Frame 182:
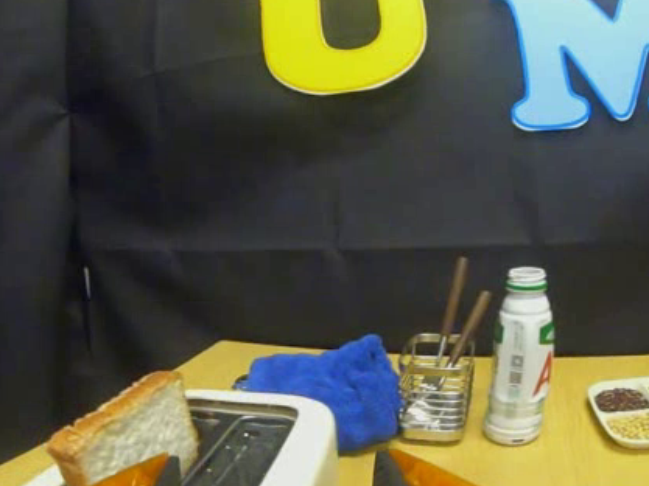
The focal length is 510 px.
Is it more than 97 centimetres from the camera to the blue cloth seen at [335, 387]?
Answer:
No.
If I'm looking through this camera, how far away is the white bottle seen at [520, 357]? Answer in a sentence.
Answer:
It's about 46.0 centimetres away.
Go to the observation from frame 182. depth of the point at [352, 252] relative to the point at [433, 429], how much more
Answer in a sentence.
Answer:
I'd say 31.5 centimetres.
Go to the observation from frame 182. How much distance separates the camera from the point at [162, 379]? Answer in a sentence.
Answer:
That's 24.6 centimetres.
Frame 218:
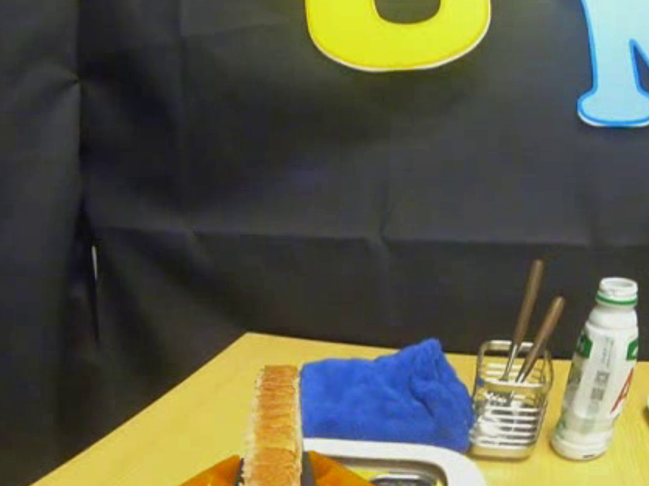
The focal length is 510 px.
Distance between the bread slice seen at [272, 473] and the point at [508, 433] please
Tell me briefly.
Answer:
Close to 41.9 centimetres.
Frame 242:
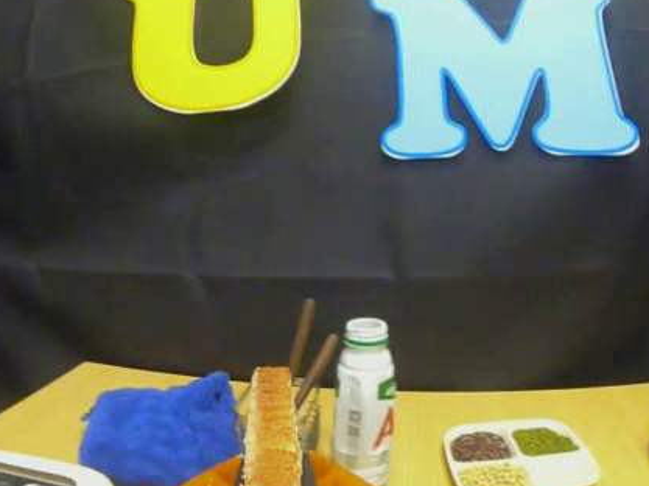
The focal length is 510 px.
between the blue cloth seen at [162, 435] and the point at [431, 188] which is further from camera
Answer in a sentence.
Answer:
The point at [431, 188], it's more distant.
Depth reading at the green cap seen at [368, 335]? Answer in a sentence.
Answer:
Its depth is about 44.3 centimetres.
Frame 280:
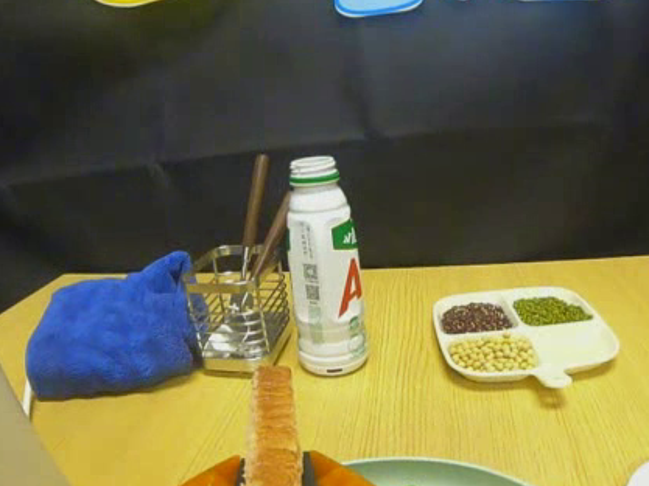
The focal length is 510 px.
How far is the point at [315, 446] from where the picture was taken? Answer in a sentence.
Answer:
The camera is 33.9 centimetres from the point at [315, 446].
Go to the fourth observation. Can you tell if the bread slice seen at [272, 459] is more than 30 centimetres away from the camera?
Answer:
No.
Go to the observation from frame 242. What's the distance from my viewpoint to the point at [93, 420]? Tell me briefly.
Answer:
Depth: 47.5 centimetres.
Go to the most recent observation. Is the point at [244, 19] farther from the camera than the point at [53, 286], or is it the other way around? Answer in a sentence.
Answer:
That's the point at [53, 286].
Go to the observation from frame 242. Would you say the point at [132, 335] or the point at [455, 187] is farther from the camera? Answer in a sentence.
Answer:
The point at [132, 335] is farther.
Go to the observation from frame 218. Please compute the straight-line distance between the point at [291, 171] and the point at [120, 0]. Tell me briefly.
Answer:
About 52.4 centimetres apart.
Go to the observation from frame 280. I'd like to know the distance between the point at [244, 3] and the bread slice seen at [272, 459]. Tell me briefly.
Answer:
Best guess: 66.6 centimetres.
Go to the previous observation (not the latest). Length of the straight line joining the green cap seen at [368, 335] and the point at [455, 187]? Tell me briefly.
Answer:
Roughly 32.4 centimetres in a straight line.
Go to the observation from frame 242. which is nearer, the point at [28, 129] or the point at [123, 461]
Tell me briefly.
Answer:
The point at [123, 461], by the look of it.
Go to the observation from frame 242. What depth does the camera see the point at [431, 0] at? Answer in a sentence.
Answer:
The point at [431, 0] sits about 64.4 centimetres away.
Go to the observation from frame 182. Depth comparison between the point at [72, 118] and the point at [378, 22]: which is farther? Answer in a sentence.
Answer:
The point at [72, 118], it's more distant.
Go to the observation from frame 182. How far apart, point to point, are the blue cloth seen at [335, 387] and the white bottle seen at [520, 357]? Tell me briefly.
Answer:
Just about 19.7 centimetres.
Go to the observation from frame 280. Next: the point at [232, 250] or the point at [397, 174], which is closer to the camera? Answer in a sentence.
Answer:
The point at [232, 250] is the nearer one.
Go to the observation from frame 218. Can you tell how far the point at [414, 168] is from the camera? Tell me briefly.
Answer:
Roughly 72.4 centimetres from the viewpoint.
